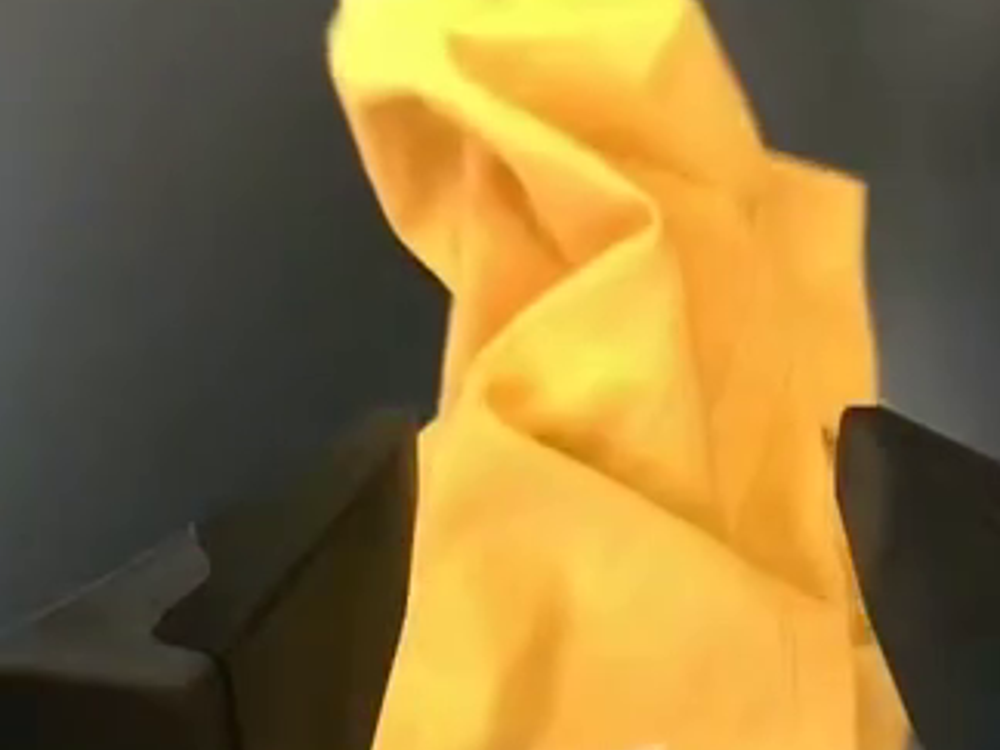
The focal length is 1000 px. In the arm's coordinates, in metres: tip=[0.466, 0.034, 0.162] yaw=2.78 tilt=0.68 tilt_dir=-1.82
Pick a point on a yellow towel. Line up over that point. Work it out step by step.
Yellow towel: at (637, 628)
Where the gripper would land: (634, 528)
Error right in the image ≈ 0.000 m
Error up in the image ≈ -0.020 m
Image right, in the arm's axes = (cos(yaw), sin(yaw)) = (cos(2.78), sin(2.78)) = (-0.935, 0.354)
Image up, in the arm's axes = (-sin(yaw), cos(yaw)) = (-0.354, -0.935)
Move = error right × image right + error up × image up = 0.000 × (-0.935, 0.354) + (-0.020) × (-0.354, -0.935) = (0.007, 0.019) m
Target = tip + move = (0.466, 0.034) + (0.007, 0.019) = (0.473, 0.053) m
Length of the move = √(0.007² + 0.019²) = 0.02025 m
Lined up already (within 0.02 m)? 0.02025 ≥ 0.02, so no
